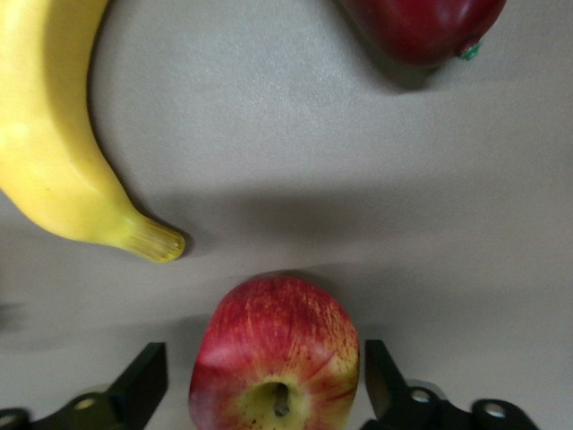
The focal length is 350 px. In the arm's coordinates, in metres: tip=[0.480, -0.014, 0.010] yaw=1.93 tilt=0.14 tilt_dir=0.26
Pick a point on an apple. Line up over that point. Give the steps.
Apple: pixel (276, 354)
Where the gripper would land: (267, 350)
Error right in the image ≈ 0.006 m
Error up in the image ≈ 0.025 m
Image right, in the arm's axes = (cos(yaw), sin(yaw)) = (cos(1.93), sin(1.93)) = (-0.352, 0.936)
Image up, in the arm's axes = (-sin(yaw), cos(yaw)) = (-0.936, -0.352)
Move = error right · image right + error up · image up = 0.006 · (-0.352, 0.936) + 0.025 · (-0.936, -0.352) = (-0.026, -0.003) m
New position = tip + move = (0.480, -0.014) + (-0.026, -0.003) = (0.454, -0.017) m
Distance to move = √((-0.026)² + (-0.003)²) = 0.026 m
Lined up before the move (within 0.02 m)? 0.026 ≥ 0.02, so no
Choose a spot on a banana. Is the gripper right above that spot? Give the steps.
Banana: pixel (62, 153)
Where the gripper would land: (267, 350)
Error right in the image ≈ -0.076 m
Error up in the image ≈ 0.094 m
Image right, in the arm's axes = (cos(yaw), sin(yaw)) = (cos(1.93), sin(1.93)) = (-0.352, 0.936)
Image up, in the arm's axes = (-sin(yaw), cos(yaw)) = (-0.936, -0.352)
Move = error right · image right + error up · image up = -0.076 · (-0.352, 0.936) + 0.094 · (-0.936, -0.352) = (-0.061, -0.104) m
New position = tip + move = (0.480, -0.014) + (-0.061, -0.104) = (0.419, -0.118) m
Distance to move = √((-0.061)² + (-0.104)²) = 0.121 m
Lined up (within 0.02 m)? 0.121 ≥ 0.02, so no
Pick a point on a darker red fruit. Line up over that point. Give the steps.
Darker red fruit: pixel (421, 28)
Where the gripper would land: (267, 350)
Error right in the image ≈ 0.056 m
Error up in the image ≈ 0.133 m
Image right, in the arm's axes = (cos(yaw), sin(yaw)) = (cos(1.93), sin(1.93)) = (-0.352, 0.936)
Image up, in the arm's axes = (-sin(yaw), cos(yaw)) = (-0.936, -0.352)
Move = error right · image right + error up · image up = 0.056 · (-0.352, 0.936) + 0.133 · (-0.936, -0.352) = (-0.144, 0.006) m
New position = tip + move = (0.480, -0.014) + (-0.144, 0.006) = (0.336, -0.008) m
Distance to move = √((-0.144)² + 0.006²) = 0.144 m
Lined up before the move (within 0.02 m)? 0.144 ≥ 0.02, so no
